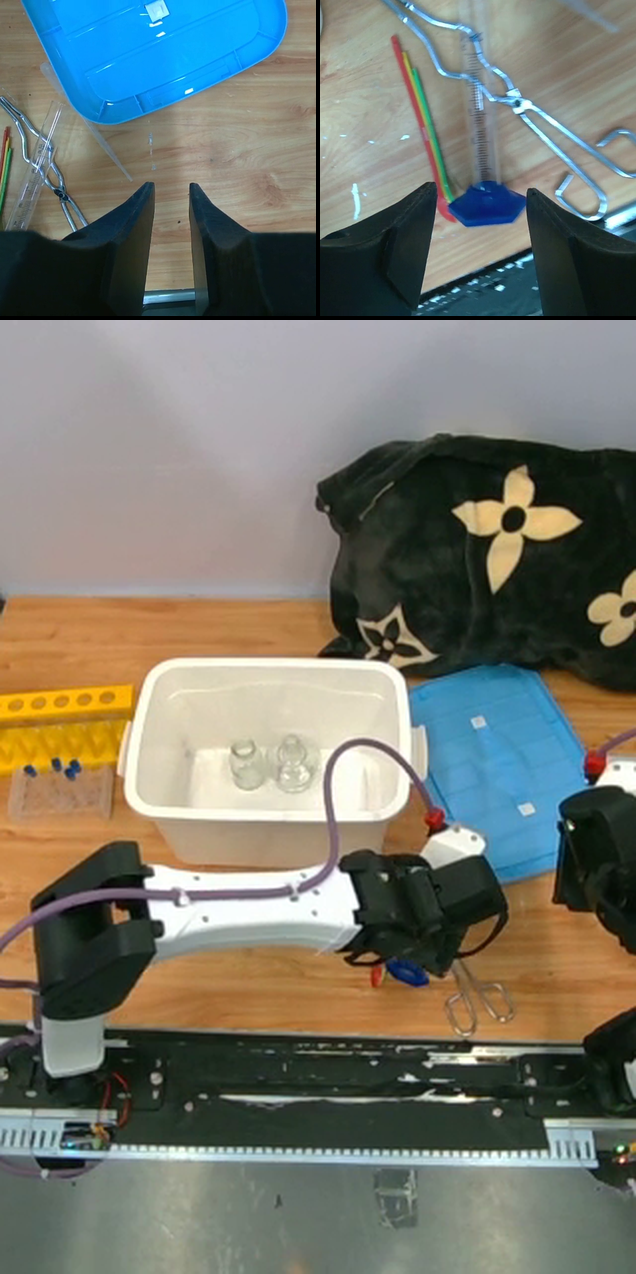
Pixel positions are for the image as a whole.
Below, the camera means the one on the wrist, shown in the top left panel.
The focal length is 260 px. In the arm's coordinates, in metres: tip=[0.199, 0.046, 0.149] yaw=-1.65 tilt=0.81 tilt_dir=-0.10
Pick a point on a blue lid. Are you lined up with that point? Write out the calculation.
Blue lid: pixel (171, 53)
Where the gripper would land if lowered vertically: (173, 166)
Gap right in the image ≈ -0.004 m
Gap up in the image ≈ 0.121 m
Image right, in the arm's axes = (cos(yaw), sin(yaw)) = (cos(-1.65), sin(-1.65)) = (-0.079, -0.997)
Image up, in the arm's axes = (-sin(yaw), cos(yaw)) = (0.997, -0.079)
Move = gap right × image right + gap up × image up = -0.004 × (-0.079, -0.997) + 0.121 × (0.997, -0.079) = (0.121, -0.006) m
Target = tip + move = (0.199, 0.046) + (0.121, -0.006) = (0.320, 0.040) m
Distance to move = √(0.121² + (-0.006)²) = 0.121 m
Lined up (within 0.02 m)? 0.121 ≥ 0.02, so no
